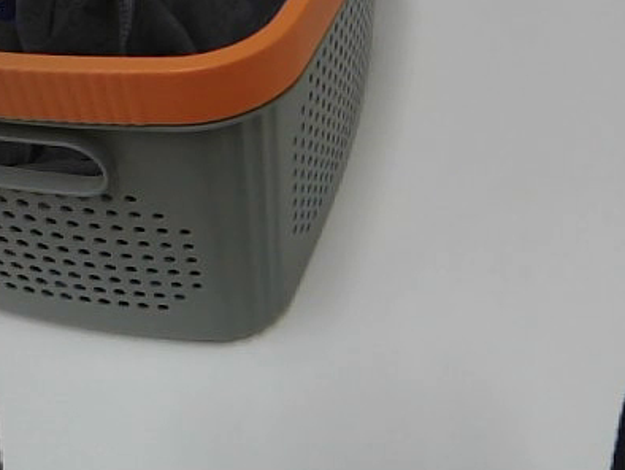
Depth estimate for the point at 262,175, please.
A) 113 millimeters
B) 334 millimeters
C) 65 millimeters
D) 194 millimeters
B) 334 millimeters
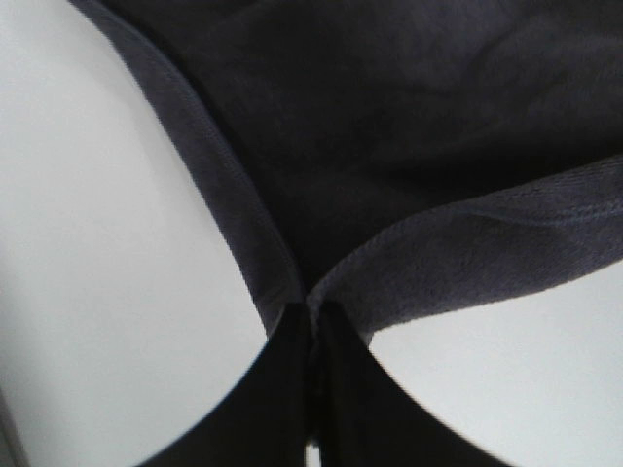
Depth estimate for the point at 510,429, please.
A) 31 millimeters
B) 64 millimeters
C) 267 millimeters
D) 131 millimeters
C) 267 millimeters
